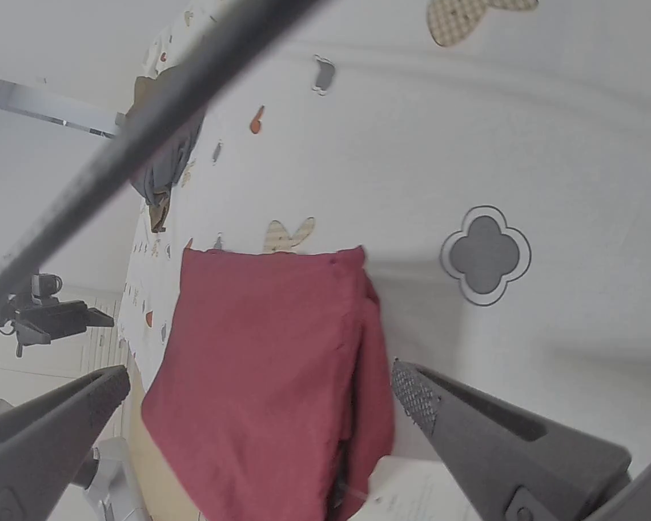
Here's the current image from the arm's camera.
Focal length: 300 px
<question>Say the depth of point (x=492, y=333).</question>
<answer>14cm</answer>
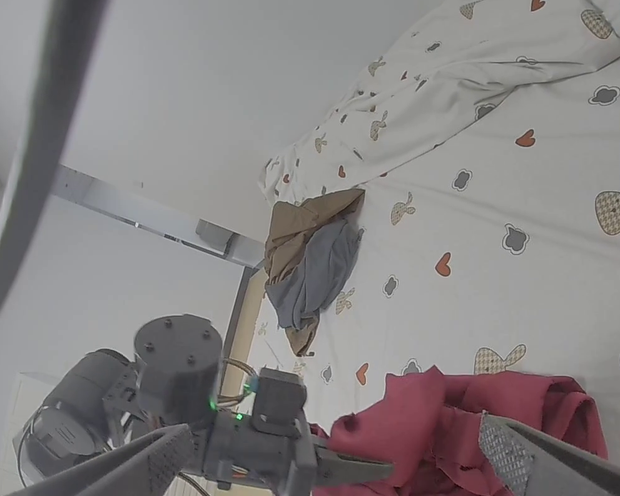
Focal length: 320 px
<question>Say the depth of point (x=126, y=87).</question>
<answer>144cm</answer>
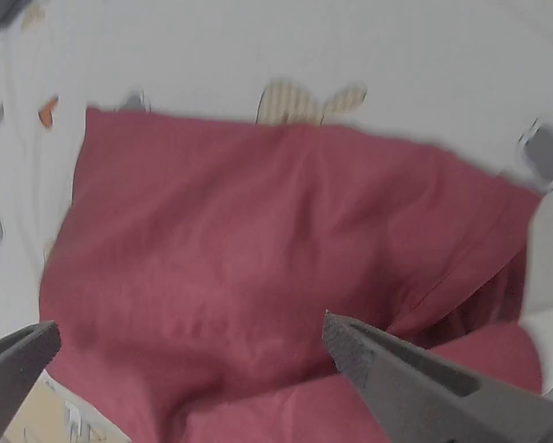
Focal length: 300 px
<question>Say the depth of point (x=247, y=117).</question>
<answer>23cm</answer>
